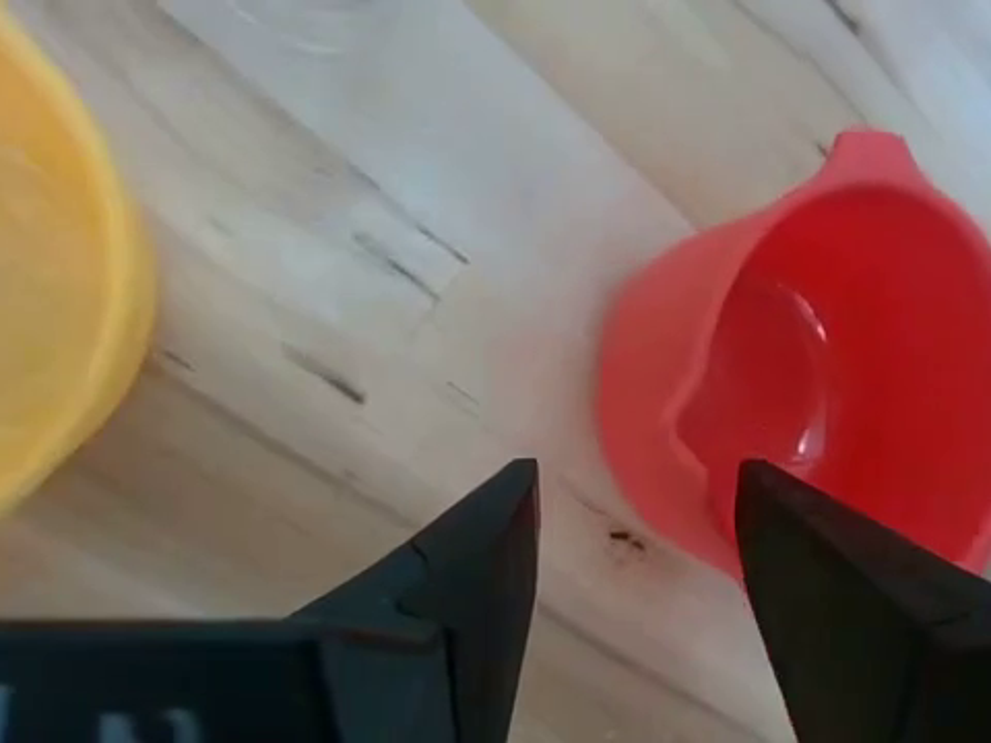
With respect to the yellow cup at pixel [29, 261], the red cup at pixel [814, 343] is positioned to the right in the frame.
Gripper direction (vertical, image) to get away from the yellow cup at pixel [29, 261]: down.
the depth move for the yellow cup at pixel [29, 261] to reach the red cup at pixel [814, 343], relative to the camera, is farther
